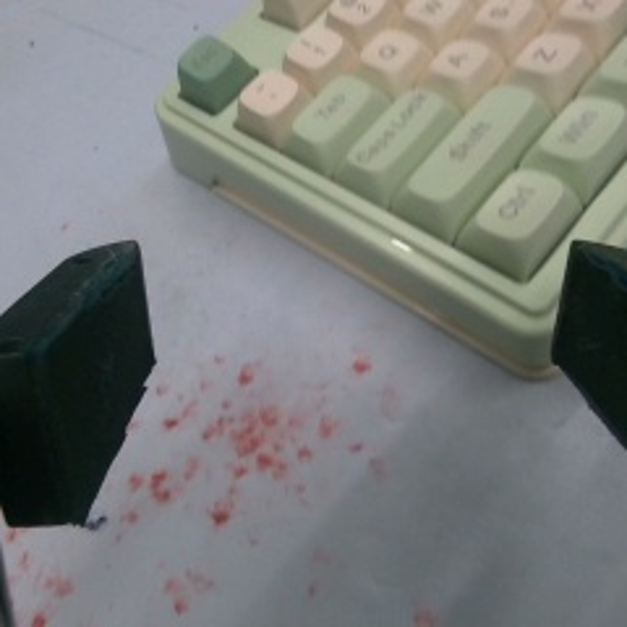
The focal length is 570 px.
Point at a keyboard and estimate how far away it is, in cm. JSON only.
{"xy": [448, 137], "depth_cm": 13.3}
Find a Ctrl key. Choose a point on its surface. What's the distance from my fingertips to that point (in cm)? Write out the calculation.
Where the fingertips would meet: at (349, 289), depth ≈ 10.8 cm
Ctrl key: at (215, 71), depth ≈ 16.2 cm
Forward = object depth − fingertip depth = 16.2 − 10.8 = 5.4 cm
Right of the fingertips ≈ -3.6 cm
Down from the fingertips ≈ -6.5 cm
Distance = √(forward² + right² + down²) = √(5.4² + (-3.6)² + (-6.5)²) = 9.2 cm
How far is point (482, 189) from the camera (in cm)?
12.7
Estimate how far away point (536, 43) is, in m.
0.137
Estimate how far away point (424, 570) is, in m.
0.118
